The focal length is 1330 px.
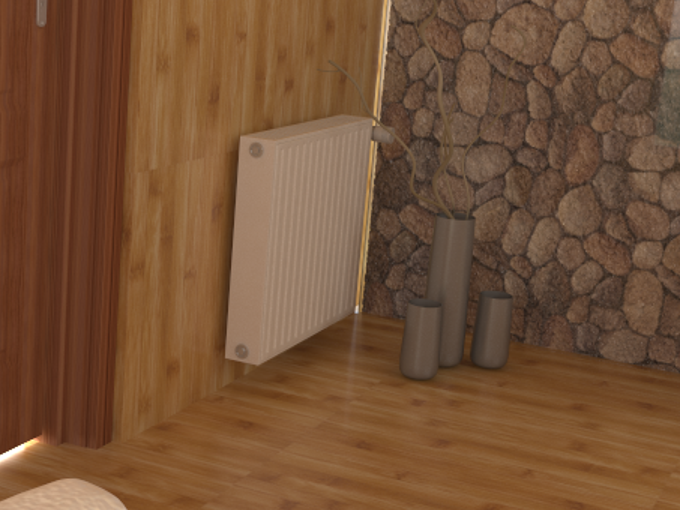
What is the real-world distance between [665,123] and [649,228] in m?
0.31

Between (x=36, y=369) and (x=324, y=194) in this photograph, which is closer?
(x=36, y=369)

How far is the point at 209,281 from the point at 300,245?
12.5 inches

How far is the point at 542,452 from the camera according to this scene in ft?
11.1

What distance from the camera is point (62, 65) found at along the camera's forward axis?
9.52ft

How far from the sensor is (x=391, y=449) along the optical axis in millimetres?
3289

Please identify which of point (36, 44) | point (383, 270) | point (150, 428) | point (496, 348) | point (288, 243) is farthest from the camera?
point (383, 270)

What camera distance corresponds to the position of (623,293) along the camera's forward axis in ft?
13.6

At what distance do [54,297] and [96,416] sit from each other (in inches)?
11.8

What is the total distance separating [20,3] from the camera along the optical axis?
109 inches

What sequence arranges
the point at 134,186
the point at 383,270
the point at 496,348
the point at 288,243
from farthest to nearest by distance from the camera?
the point at 383,270 > the point at 496,348 > the point at 288,243 > the point at 134,186

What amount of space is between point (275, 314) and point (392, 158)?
0.97 m

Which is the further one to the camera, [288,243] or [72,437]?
[288,243]

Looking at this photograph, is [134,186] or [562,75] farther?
[562,75]

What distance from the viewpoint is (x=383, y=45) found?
4.29 meters

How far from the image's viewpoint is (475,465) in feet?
10.6

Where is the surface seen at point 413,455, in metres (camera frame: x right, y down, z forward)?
(0.18, 0.49, 3.27)

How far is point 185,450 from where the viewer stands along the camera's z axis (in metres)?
3.15

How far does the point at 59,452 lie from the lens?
3.06m

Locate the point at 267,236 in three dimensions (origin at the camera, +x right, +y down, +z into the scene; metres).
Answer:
(-0.19, -0.05, 3.44)

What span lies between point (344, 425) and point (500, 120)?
1244mm

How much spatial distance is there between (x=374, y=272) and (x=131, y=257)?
1515 millimetres

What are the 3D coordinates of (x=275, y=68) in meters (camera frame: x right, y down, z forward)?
(-0.18, -0.50, 3.61)
